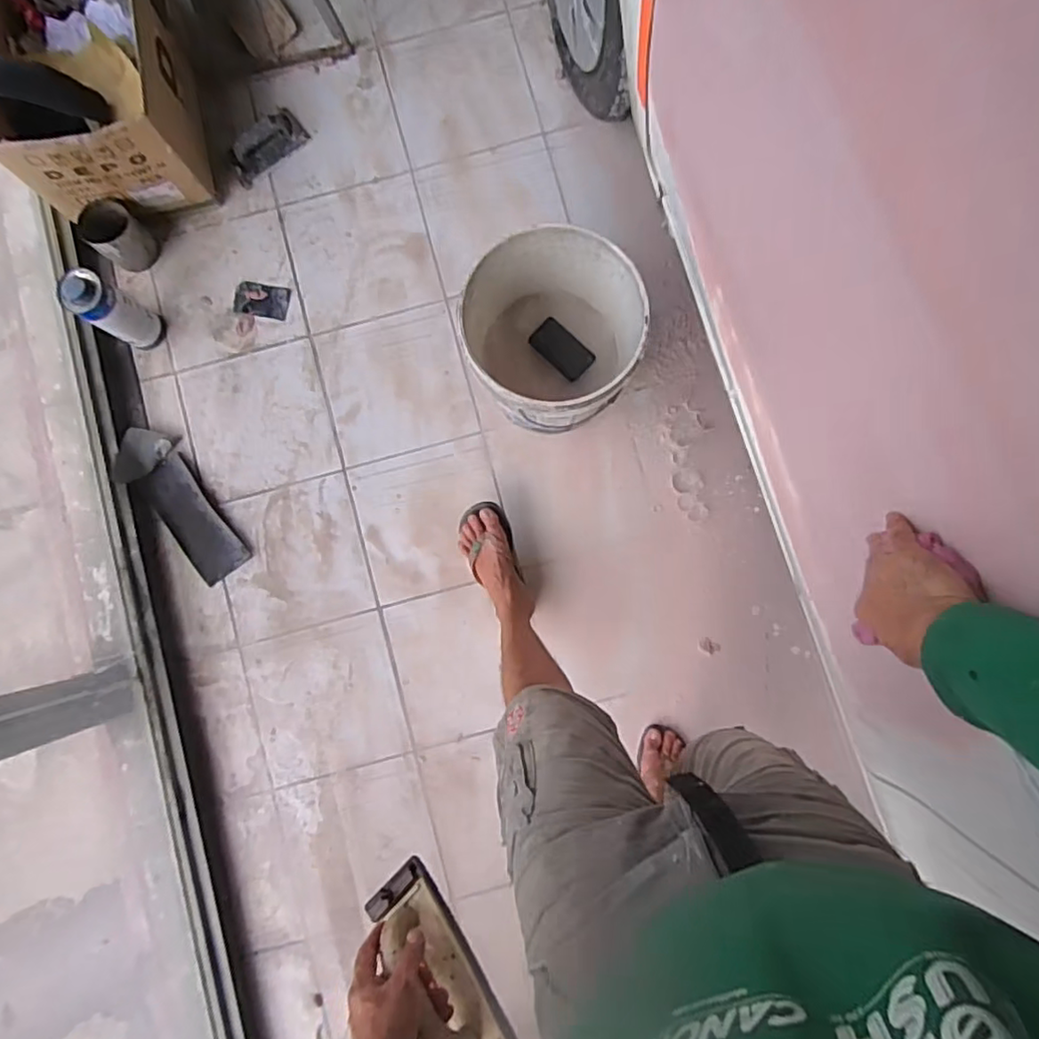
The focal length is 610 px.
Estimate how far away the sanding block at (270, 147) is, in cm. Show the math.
Edges: (233, 167), (297, 118)
Real size ≈ 17.3 cm
Apparent size = √((297 - 233)² + (167 - 118)²) = 81 px
Distance from the camera = focal length × real size / apparent size = 610 × 17.3 / 81 = 130.3 cm
